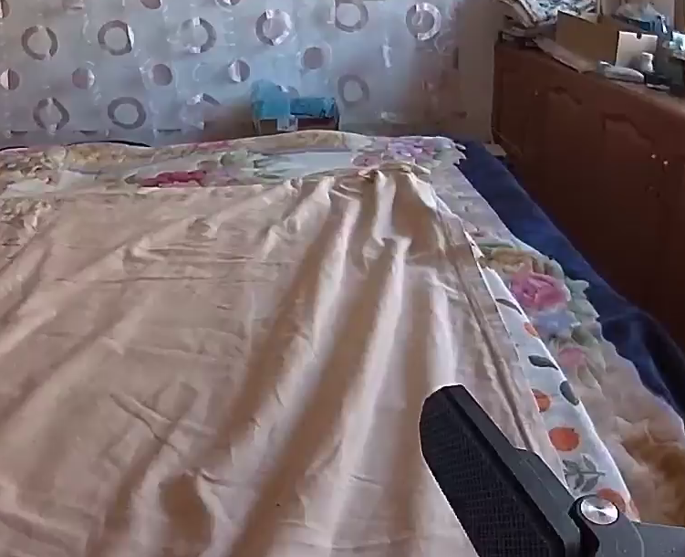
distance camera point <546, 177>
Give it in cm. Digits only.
190.9
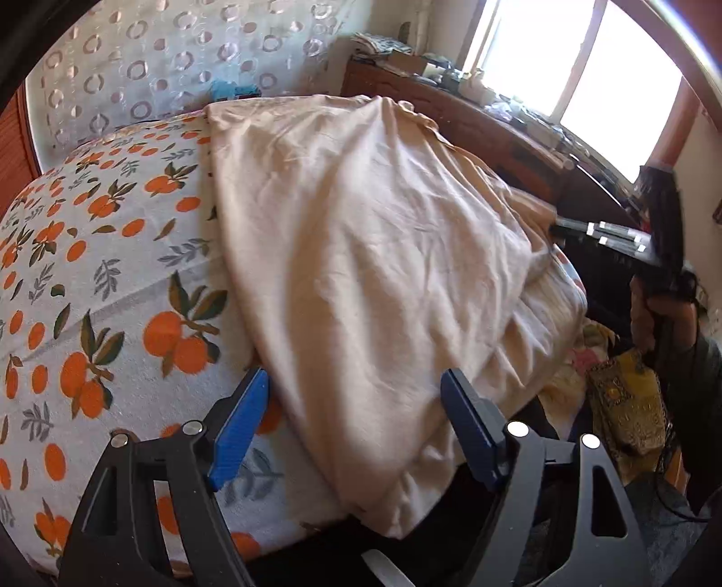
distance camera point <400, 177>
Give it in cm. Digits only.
21.8
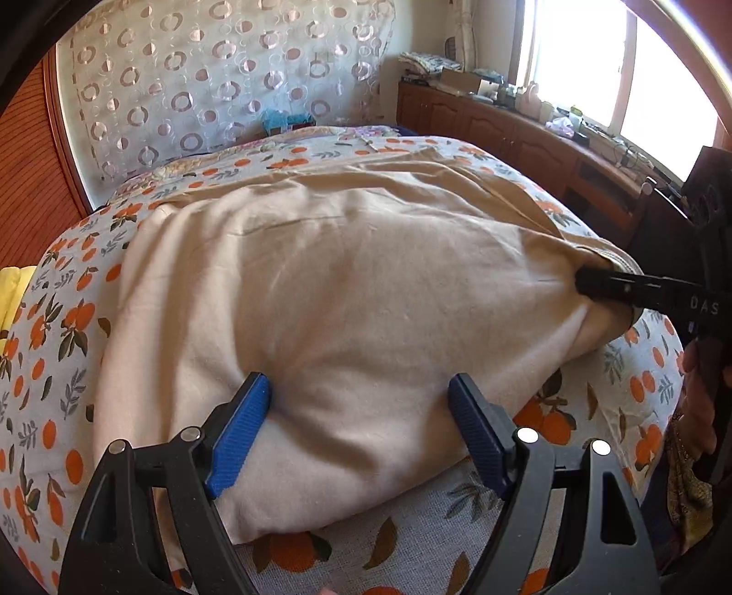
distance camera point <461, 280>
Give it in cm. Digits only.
13.2
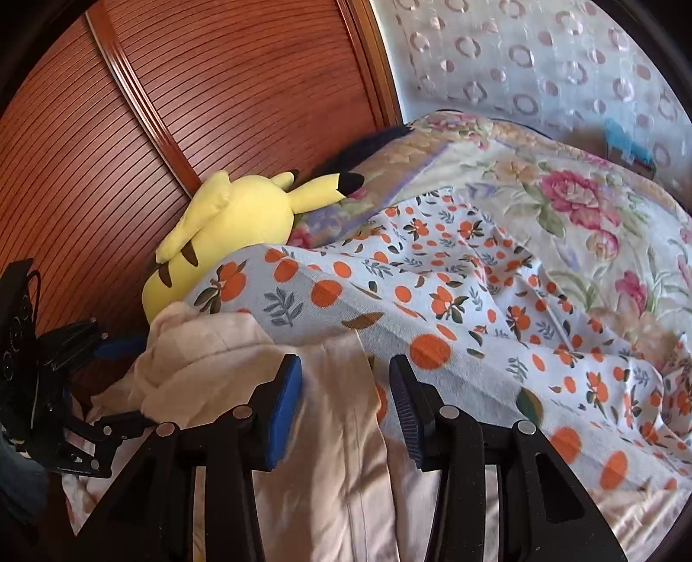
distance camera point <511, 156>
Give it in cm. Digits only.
60.7
